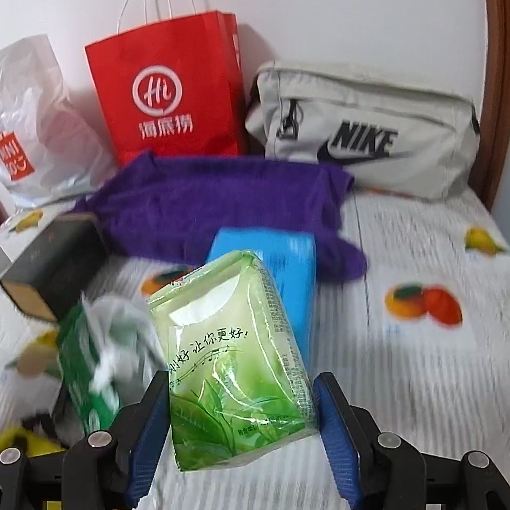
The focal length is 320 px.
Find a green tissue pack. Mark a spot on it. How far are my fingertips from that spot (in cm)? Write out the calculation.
Where the fingertips would meet: at (247, 384), depth ≈ 12.9 cm
Green tissue pack: at (239, 385), depth ≈ 10.4 cm
Ahead = object depth − fingertip depth = 10.4 − 12.9 = -2.5 cm
Right of the fingertips ≈ -0.3 cm
Down from the fingertips ≈ -0.7 cm
Total distance = √(ahead² + right² + down²) = √((-2.5)² + (-0.3)² + (-0.7)²) = 2.6 cm
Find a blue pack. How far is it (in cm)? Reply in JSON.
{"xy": [288, 253], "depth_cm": 25.0}
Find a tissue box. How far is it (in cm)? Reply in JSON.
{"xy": [59, 265], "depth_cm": 28.8}
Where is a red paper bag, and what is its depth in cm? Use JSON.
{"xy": [167, 79], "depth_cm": 39.2}
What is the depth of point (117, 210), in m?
0.438
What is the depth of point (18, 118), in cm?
36.1
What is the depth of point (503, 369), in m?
0.210
